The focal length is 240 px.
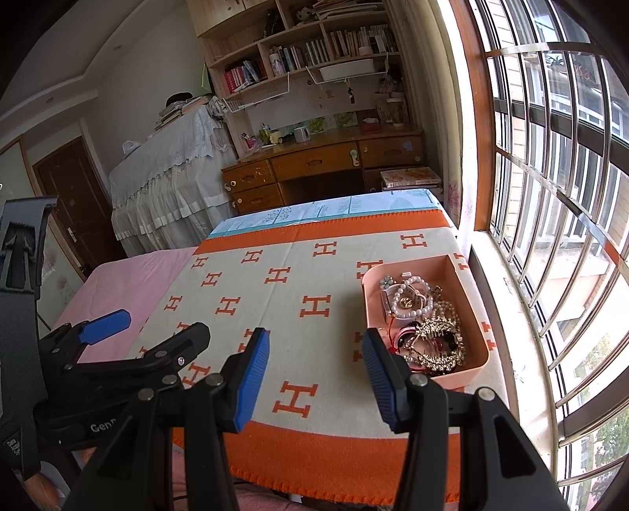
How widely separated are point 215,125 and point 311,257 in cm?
144.3

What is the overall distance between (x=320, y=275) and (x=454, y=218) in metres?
0.638

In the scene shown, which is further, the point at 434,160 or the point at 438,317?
the point at 434,160

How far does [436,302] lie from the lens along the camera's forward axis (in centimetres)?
30.1

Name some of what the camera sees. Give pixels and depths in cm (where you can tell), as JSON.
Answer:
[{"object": "barred window", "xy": [550, 197]}, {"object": "pink tray", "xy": [473, 350], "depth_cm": 21.7}]

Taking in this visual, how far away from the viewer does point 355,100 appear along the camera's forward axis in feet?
4.378

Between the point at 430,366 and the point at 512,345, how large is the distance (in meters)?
0.554

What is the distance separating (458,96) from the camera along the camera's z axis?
47.1 centimetres

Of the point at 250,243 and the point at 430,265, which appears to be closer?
the point at 430,265

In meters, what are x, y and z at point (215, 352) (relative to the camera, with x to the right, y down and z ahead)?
(-0.161, 0.131, 0.348)

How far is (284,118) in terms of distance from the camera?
1515 millimetres

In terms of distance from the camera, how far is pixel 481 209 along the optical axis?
0.853 m

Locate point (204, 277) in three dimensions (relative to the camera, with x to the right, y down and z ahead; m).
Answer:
(-0.266, 0.016, 0.533)

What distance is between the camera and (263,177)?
1.322 meters

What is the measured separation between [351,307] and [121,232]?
8.230 feet

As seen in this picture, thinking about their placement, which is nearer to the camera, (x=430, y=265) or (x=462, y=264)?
(x=430, y=265)

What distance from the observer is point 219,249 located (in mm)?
620

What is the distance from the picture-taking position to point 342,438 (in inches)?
8.27
